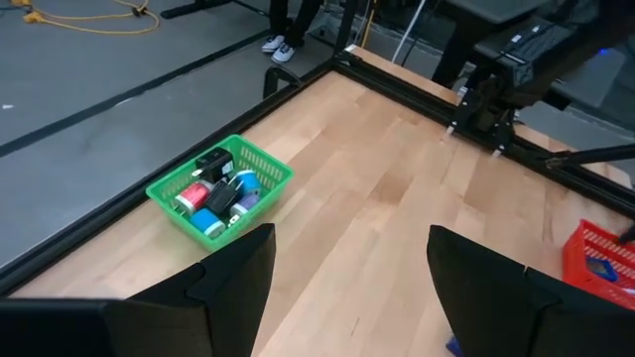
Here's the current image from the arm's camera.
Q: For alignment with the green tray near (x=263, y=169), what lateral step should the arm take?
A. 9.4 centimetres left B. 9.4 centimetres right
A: A
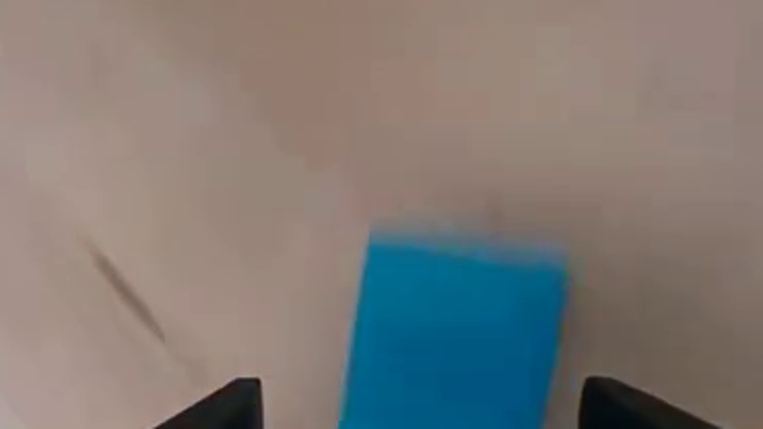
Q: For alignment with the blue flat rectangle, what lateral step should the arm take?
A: 0.3 centimetres right
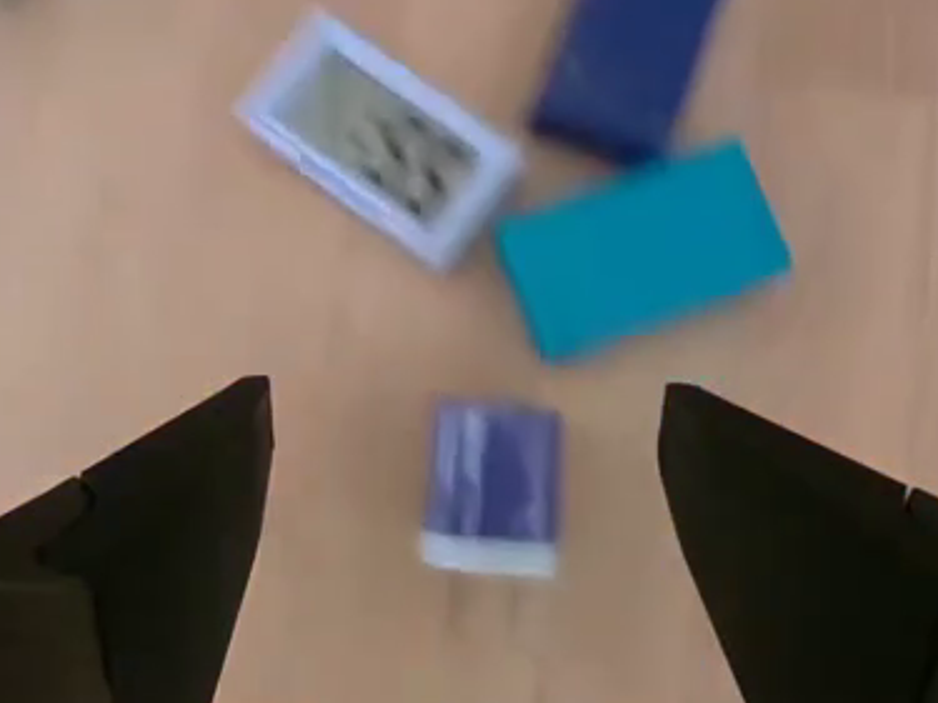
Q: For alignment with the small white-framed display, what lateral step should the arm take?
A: 1.2 centimetres left
